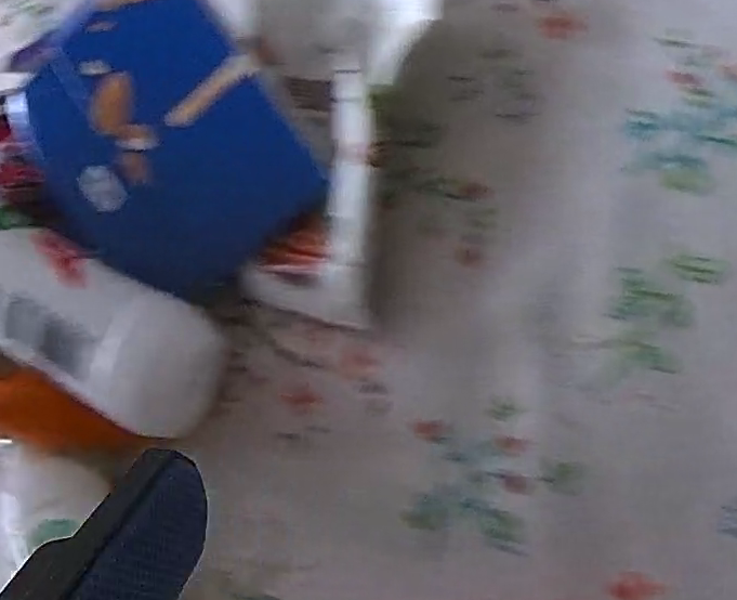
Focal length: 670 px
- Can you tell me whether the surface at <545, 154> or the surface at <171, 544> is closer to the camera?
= surface at <171, 544>
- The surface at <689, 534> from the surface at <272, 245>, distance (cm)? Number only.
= 13.9
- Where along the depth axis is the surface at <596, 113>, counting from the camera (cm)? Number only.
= 19.3
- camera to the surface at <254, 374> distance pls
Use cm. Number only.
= 22.5
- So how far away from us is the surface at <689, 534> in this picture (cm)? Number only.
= 16.6
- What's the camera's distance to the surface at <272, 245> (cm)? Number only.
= 21.9
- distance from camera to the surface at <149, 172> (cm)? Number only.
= 20.4
